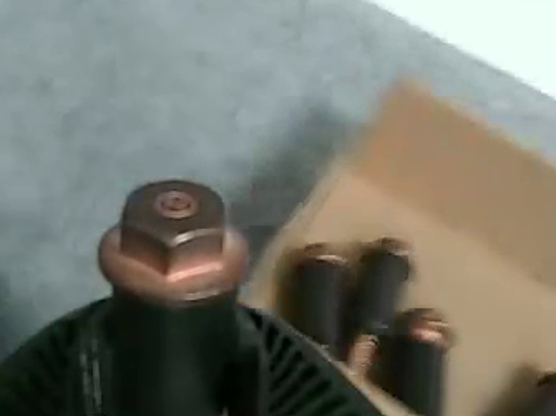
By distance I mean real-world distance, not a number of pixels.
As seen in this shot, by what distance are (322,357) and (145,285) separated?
0.093ft

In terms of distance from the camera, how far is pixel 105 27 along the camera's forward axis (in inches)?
14.28

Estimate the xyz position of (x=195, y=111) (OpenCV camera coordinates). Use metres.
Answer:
(-0.038, -0.045, 0.342)

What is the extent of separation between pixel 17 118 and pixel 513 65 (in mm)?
284

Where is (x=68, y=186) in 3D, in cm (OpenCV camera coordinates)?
(-8.0, -0.8, 28.0)

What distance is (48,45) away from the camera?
336 millimetres

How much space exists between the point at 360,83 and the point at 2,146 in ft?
0.679

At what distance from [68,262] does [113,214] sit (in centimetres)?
3.1

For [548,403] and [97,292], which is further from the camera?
[548,403]

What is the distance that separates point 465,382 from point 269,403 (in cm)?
19.9

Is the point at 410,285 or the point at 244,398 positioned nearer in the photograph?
the point at 244,398

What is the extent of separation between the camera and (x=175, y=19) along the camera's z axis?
391 mm

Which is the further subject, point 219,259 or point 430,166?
point 430,166

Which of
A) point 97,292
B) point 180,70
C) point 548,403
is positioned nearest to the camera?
point 97,292

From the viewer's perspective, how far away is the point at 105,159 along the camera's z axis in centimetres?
29.7

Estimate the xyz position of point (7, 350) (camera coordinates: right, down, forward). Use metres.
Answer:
(-0.082, 0.044, 0.224)

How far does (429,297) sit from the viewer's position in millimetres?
309

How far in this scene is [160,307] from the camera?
0.339 ft

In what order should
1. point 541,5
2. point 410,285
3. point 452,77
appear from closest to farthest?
point 410,285 < point 541,5 < point 452,77

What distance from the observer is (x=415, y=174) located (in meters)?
0.318

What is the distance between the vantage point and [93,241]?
26.5cm

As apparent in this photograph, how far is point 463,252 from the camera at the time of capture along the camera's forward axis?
13.01 inches

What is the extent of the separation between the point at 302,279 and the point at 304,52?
18.1 centimetres
